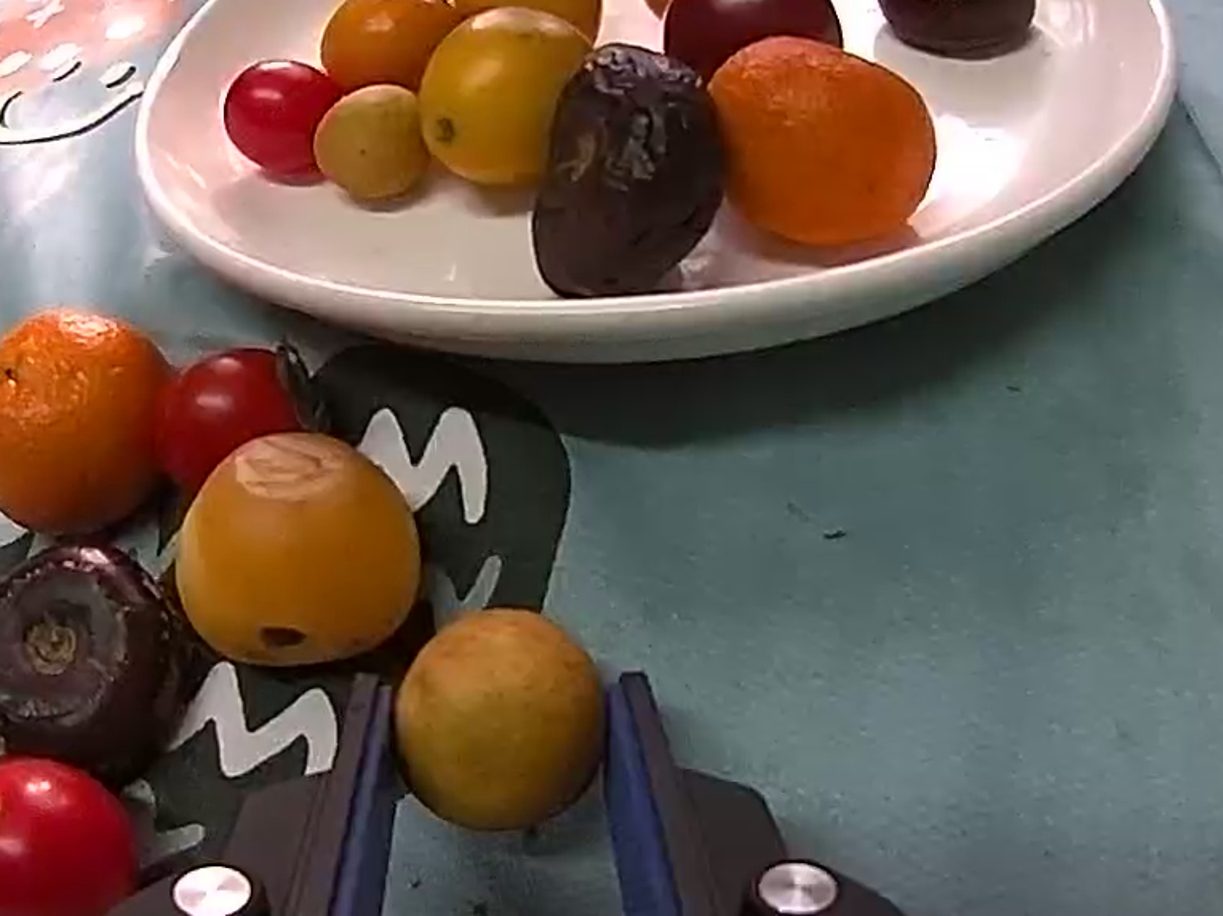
- Is the breadth of the small yellow fruit at (497, 718) smaller than 5 centimetres? (Y/N)
- Y
- The red tomato at (224, 411) and the white plate at (1078, 163): distance?
- 16.0 centimetres
- Am I right that the big yellow fruit at (294, 549) is wider than 6 centimetres? (Y/N)
- N
- Kindly provide the distance between the dark fruit at (64, 662) and the mandarin at (64, 419).
- 4.7 centimetres
